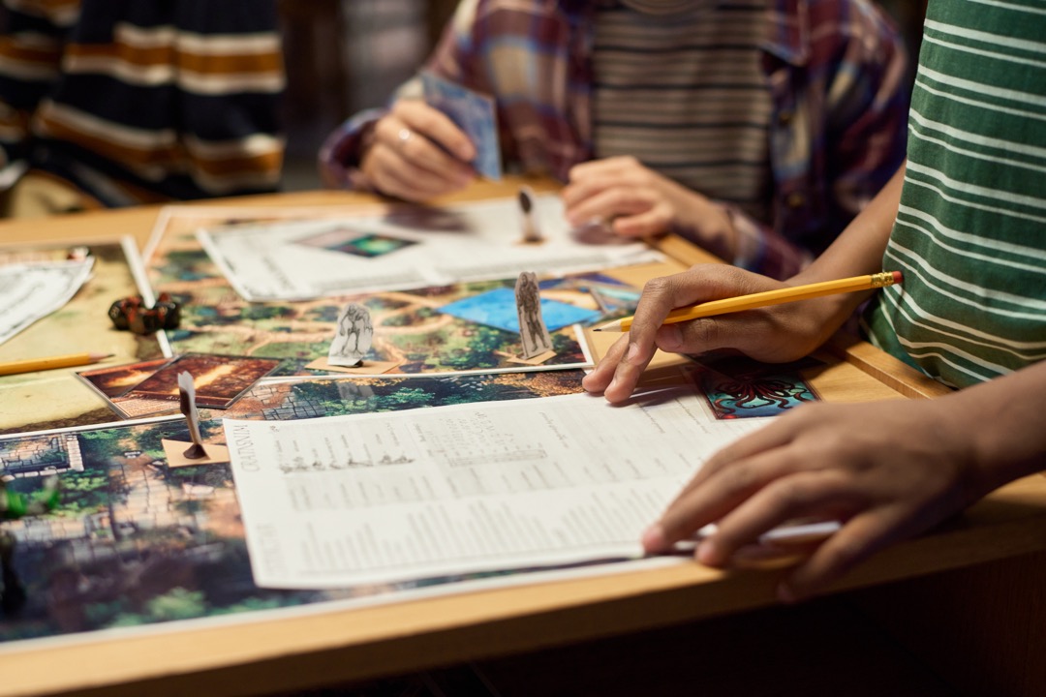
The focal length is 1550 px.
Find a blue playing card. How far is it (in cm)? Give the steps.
Location: (508, 316)
Edges: (442, 307), (599, 316)
Span in pixels = √((599 − 442)² + (316 − 307)²) = 157 px
True span ≈ 9.9 cm
Distance = focal length × true span / span in pixels = 1550 × 9.9 / 157 = 97.7 cm
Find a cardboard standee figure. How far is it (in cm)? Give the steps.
Location: (195, 433)
Edges: (182, 371), (197, 465)
Span in pixels = √((197 − 182)² + (465 − 371)²) = 95 px
True span ≈ 4.8 cm
Distance = focal length × true span / span in pixels = 1550 × 4.8 / 95 = 78.3 cm
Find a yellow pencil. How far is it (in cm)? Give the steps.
Location: (769, 298)
Edges: (596, 329), (899, 275)
Span in pixels = √((899 − 596)² + (329 − 275)²) = 308 px
True span ≈ 16.7 cm
Distance = focal length × true span / span in pixels = 1550 × 16.7 / 308 = 84.0 cm
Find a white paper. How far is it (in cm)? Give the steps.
Location: (462, 485)
Edges: (245, 510), (759, 422)
Span in pixels = √((759 − 245)² + (510 − 422)²) = 521 px
True span ≈ 25.0 cm
Distance = focal length × true span / span in pixels = 1550 × 25.0 / 521 = 74.4 cm
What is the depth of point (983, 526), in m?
0.710
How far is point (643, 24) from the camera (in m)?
1.272
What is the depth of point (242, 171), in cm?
145.4
